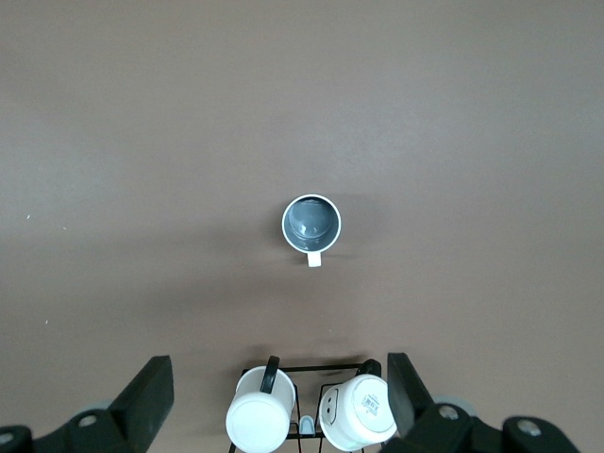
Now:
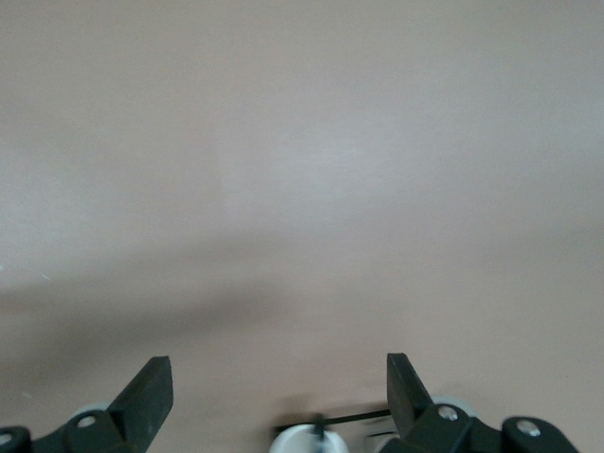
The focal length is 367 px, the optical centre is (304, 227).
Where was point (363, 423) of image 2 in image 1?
[321, 373]
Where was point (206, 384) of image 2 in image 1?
[189, 327]
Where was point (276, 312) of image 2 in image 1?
[251, 272]
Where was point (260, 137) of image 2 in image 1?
[245, 120]
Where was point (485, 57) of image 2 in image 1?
[452, 57]
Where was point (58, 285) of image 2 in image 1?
[75, 235]
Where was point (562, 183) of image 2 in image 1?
[516, 177]
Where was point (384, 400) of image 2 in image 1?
[340, 356]
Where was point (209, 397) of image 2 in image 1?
[191, 339]
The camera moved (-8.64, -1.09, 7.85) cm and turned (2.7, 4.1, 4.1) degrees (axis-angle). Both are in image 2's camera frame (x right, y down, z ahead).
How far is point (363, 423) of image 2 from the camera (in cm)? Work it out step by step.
Same point in image 1: (321, 373)
Lens distortion: small
Without the rotation = (321, 373) rotated by (-2.7, -4.1, -4.1) degrees = (306, 392)
Disparity in x = 306 - 363 = -57 px
Pixels from centre = 306 - 304 = 2 px
Depth = (focal length · move right - pixels from centre · move ahead) / disparity = (367 · (-8.64) - 2 · 7.85) / (-57) = (-3170.88 - 15.7) / (-57) = -3186.58 / (-57) = 55.9 cm
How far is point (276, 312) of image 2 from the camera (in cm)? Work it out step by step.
Same point in image 1: (251, 272)
Lens distortion: small
Without the rotation = (251, 272) rotated by (-2.7, -4.1, -4.1) degrees = (227, 295)
Disparity in x = 227 - 276 = -49 px
Pixels from centre = 227 - 304 = -77 px
Depth = (focal length · move right - pixels from centre · move ahead) / disparity = (367 · (-8.64) - (-77) · 7.85) / (-49) = (-3170.88 - (-604.45)) / (-49) = -2566.43 / (-49) = 52.4 cm
